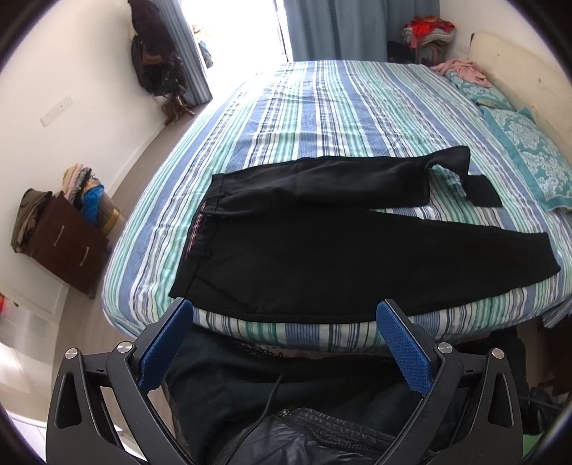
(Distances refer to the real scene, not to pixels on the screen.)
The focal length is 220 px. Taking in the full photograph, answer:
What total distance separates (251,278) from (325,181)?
246mm

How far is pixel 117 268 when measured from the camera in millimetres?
454

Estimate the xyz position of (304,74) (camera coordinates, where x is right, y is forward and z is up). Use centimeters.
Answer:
(12.7, 104.4, 95.9)

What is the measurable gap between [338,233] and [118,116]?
2.295m

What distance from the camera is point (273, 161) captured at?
1.877 ft

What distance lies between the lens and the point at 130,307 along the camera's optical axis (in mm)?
389

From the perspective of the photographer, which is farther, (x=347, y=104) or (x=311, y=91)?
(x=311, y=91)

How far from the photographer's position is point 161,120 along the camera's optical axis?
2.064 metres

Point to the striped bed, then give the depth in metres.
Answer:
(321,107), 0.743 metres

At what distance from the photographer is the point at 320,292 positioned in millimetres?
330

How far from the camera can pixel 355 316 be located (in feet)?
0.989

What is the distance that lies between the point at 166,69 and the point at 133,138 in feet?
2.637

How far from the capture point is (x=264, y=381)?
0.265 meters

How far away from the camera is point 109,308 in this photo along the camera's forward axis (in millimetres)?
429

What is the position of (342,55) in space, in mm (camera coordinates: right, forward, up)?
(629, 1685, 1923)

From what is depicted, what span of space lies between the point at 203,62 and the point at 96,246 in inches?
98.72

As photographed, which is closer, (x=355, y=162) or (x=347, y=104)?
(x=355, y=162)

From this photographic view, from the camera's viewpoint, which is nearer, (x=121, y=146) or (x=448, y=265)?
(x=448, y=265)
